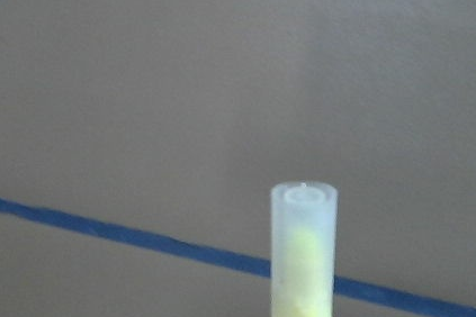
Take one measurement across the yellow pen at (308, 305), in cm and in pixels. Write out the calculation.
Actual span ≈ 1.6 cm
Edges: (271, 305), (331, 305)
Span in pixels = 331 - 271 = 60 px
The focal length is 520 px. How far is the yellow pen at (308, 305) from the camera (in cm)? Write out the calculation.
Distance from the camera = focal length * actual span / span in pixels = 520 * 1.6 / 60 = 13.9 cm
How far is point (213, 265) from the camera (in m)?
0.30
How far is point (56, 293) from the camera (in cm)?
31.3
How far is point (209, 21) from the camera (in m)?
0.33
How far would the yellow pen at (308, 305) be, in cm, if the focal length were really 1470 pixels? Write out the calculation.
Distance from the camera = focal length * actual span / span in pixels = 1470 * 1.6 / 60 = 39.2 cm
